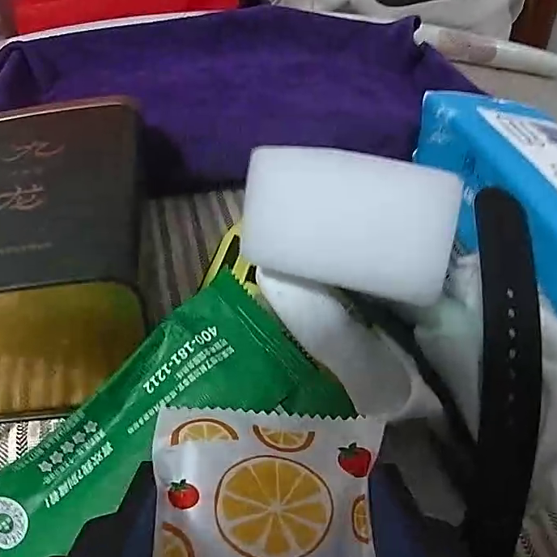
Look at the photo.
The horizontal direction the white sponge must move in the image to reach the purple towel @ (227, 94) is left.
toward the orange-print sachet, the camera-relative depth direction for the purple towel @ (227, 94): closer
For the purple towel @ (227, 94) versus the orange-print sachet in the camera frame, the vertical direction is up.
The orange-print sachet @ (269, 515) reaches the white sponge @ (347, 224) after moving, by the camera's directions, 1.7 centimetres to the right, 6.6 centimetres up and 0.2 centimetres back.
